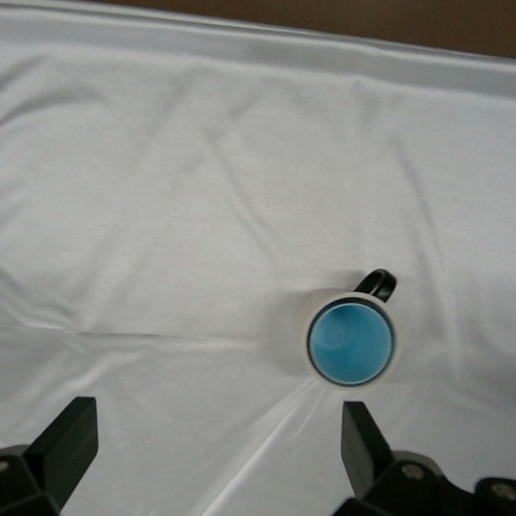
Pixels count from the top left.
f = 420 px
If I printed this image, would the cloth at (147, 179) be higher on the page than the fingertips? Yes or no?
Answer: Yes.
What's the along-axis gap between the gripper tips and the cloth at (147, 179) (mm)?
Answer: 316 mm.
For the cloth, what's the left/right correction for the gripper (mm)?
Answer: Left 102 mm.
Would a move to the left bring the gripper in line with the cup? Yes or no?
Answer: No.
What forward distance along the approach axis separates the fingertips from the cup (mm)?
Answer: 287 mm.
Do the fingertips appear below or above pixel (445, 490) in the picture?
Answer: Above.
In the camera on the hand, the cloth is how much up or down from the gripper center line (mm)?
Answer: Up 128 mm.
